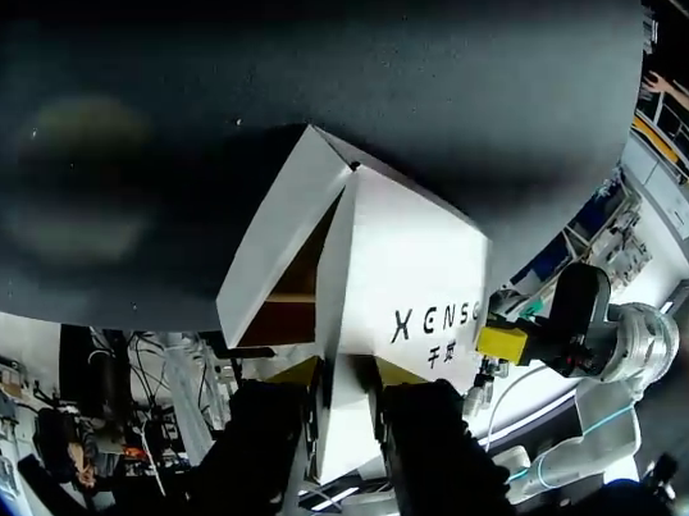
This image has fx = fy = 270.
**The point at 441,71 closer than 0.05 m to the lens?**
No.

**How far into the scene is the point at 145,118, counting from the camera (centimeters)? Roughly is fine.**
I'd estimate 8 cm.

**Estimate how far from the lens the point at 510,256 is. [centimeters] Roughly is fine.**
Approximately 45 cm.

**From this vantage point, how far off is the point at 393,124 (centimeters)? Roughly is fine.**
That's 13 cm.

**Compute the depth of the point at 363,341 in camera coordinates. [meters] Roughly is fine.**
0.12 m from the camera.

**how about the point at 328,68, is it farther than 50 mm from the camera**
Yes.

